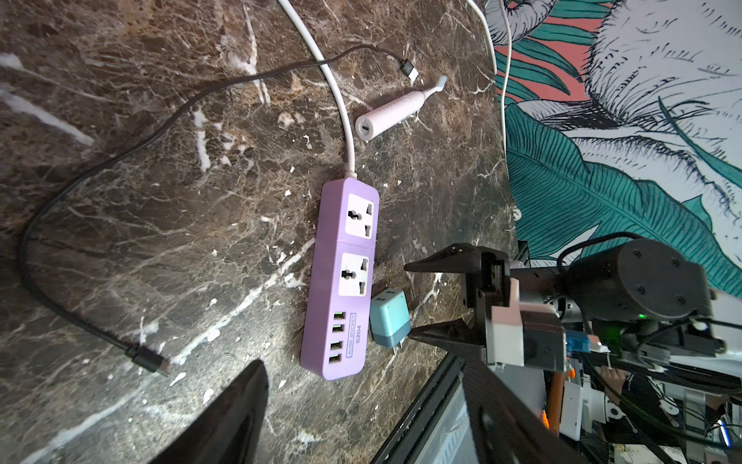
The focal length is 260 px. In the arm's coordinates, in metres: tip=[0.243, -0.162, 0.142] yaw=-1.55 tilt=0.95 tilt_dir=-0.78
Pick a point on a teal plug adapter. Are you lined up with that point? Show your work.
Teal plug adapter: pixel (390, 322)
Where the gripper would land, going straight down: (235, 318)
Offset right in the image ≈ 0.137 m
Offset up in the image ≈ -0.019 m
Image right, in the arm's axes = (cos(yaw), sin(yaw)) = (cos(-1.55), sin(-1.55)) = (0.021, -1.000)
Image up, in the arm's axes = (-sin(yaw), cos(yaw)) = (1.000, 0.021)
Move = offset right × image right + offset up × image up = 0.137 × (0.021, -1.000) + (-0.019) × (1.000, 0.021) = (-0.016, -0.137) m
New position = tip + move = (0.243, -0.162) + (-0.016, -0.137) = (0.227, -0.299) m
Distance to move = √((-0.016)² + (-0.137)²) = 0.138 m
Lined up (within 0.02 m)? 0.138 ≥ 0.02, so no
